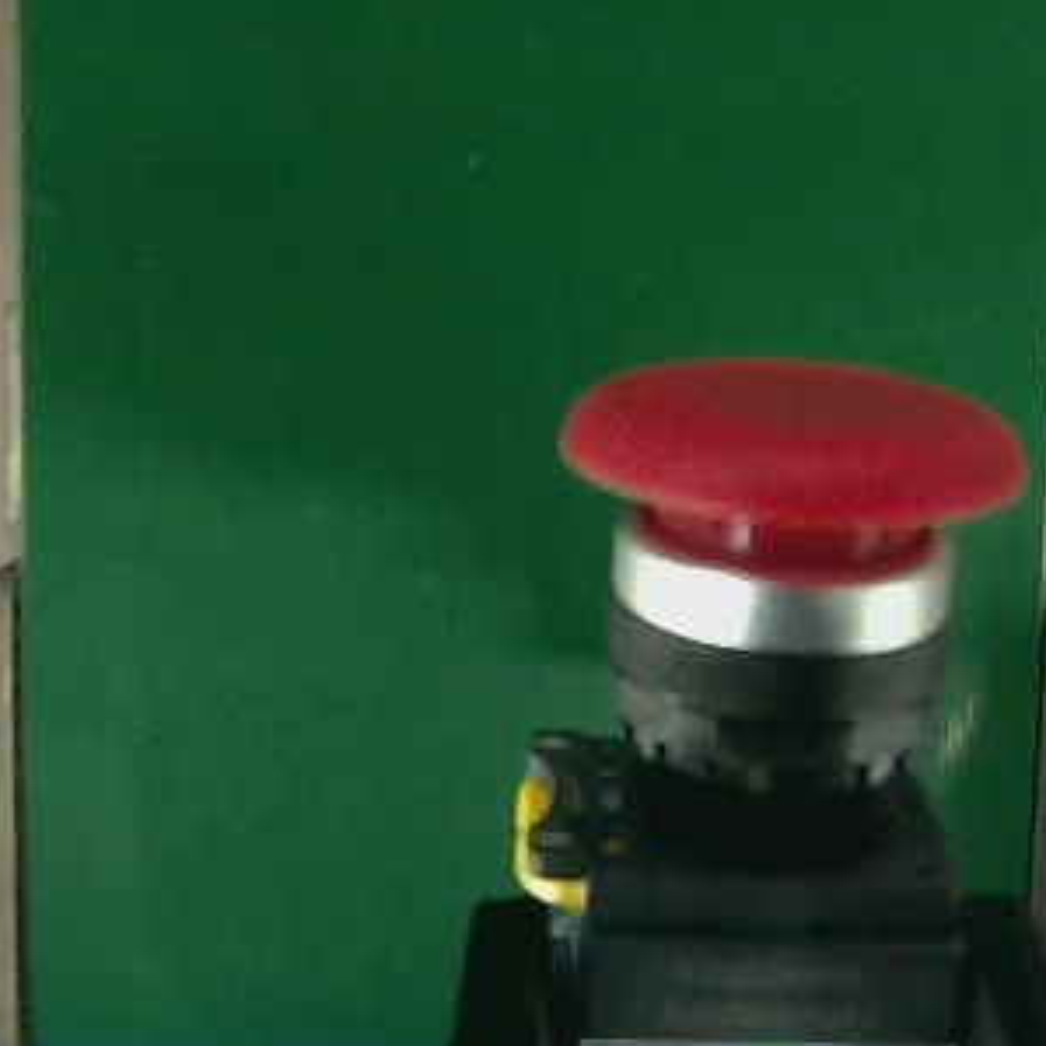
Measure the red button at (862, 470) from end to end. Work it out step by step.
Physical span ≈ 3.9 cm
Edges: (575, 470), (1023, 470)
Span in the image = 1023 − 575 = 448 px
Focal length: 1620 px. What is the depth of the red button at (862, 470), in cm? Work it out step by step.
Distance from the camera = focal length × physical span / span in the image = 1620 × 3.9 / 448 = 14.1 cm
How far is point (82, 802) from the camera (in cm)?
23.1
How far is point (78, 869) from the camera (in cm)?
23.3
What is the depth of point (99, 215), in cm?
22.1
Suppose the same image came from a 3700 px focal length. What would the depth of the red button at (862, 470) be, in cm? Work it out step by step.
Distance from the camera = focal length × physical span / span in the image = 3700 × 3.9 / 448 = 32.2 cm
